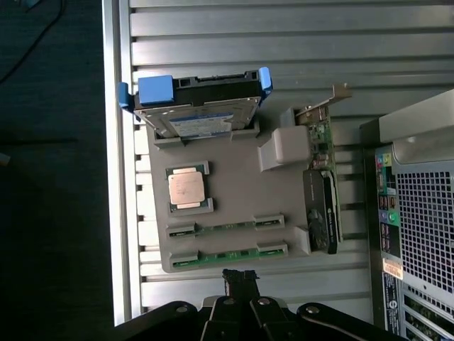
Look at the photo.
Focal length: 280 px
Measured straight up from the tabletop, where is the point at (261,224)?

~0.026 metres

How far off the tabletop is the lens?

~0.373 metres

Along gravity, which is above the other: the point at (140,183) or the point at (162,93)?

The point at (162,93)

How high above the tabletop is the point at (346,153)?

~0.000 metres

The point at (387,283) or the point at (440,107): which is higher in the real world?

The point at (440,107)

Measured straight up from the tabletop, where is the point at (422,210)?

~0.098 metres

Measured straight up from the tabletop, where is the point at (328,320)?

~0.279 metres

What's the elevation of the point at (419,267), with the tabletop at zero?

~0.087 metres

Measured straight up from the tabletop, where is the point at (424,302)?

~0.067 metres

